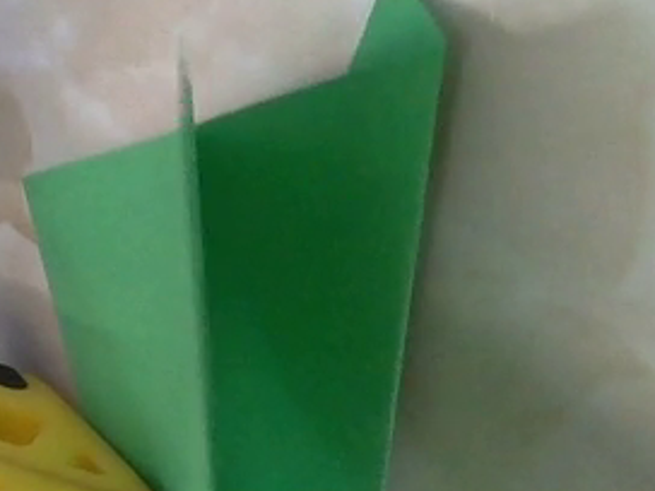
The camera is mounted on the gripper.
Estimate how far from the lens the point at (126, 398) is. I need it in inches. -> around 5.2 in
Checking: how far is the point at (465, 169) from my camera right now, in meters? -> around 0.086 m
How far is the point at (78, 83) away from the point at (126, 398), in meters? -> around 0.045 m
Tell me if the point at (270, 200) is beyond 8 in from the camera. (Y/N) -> N
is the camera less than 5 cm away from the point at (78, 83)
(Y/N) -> N
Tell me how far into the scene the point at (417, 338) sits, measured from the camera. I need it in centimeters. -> around 9.4 cm
